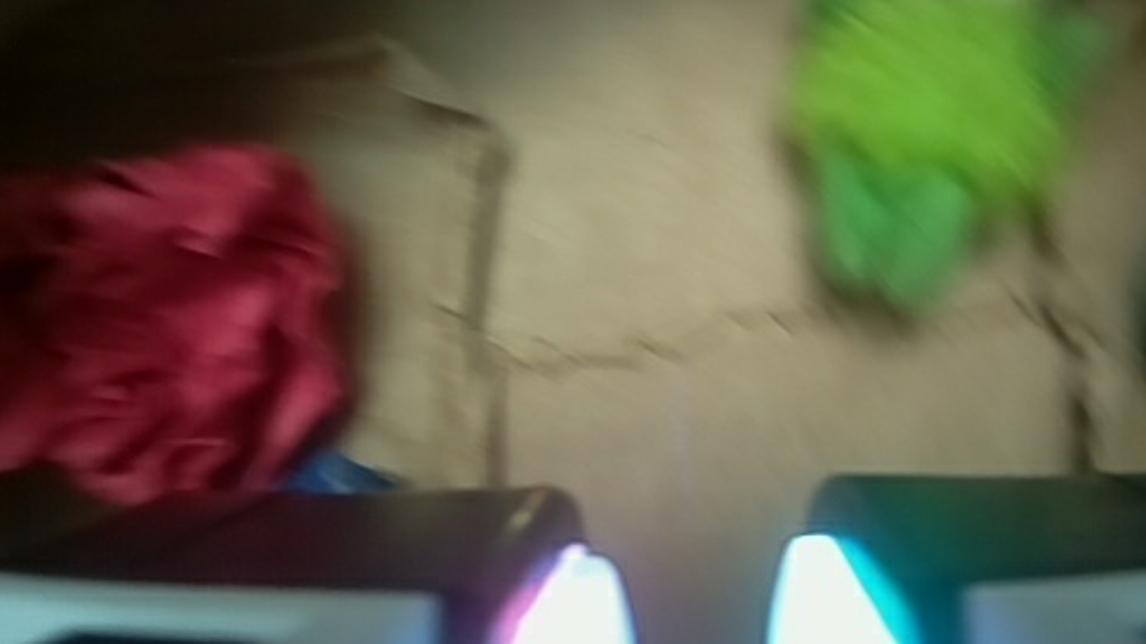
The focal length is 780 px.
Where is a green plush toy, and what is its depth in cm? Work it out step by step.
Pixel: (946, 57)
Edge pixels: (810, 32), (1064, 120)
Apparent size = √((1064 - 810)² + (120 - 32)²) = 269 px
Physical size ≈ 4.2 cm
Depth = focal length × physical size / apparent size = 780 × 4.2 / 269 = 12.2 cm
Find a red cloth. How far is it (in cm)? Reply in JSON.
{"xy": [140, 305], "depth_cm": 9.8}
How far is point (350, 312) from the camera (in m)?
0.13
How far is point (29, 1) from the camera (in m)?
0.12
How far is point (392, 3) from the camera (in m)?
0.14
